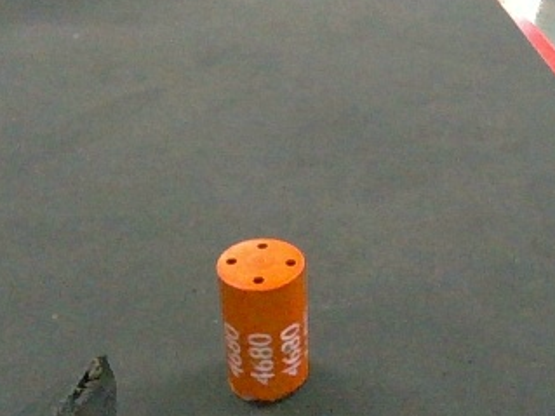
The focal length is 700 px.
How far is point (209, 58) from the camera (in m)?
0.919
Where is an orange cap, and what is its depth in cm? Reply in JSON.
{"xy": [263, 289], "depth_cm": 33.8}
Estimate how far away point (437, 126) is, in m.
0.725
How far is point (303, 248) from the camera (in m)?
0.514
